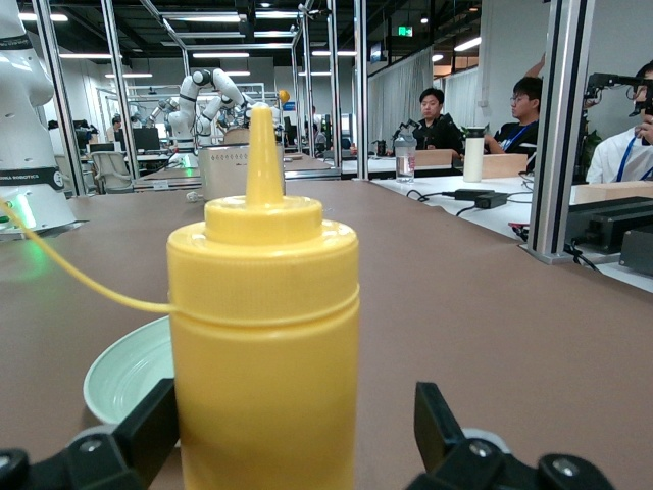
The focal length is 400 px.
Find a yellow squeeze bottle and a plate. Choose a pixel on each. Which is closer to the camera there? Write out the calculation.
Yellow squeeze bottle: at (263, 275), depth ≈ 9.7 cm
Plate: at (128, 370), depth ≈ 32.7 cm
Comparison: 9.7 < 32.7
Closer to the camera: yellow squeeze bottle
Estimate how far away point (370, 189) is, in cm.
144.0
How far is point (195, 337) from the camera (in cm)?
10.6
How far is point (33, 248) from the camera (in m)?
0.781
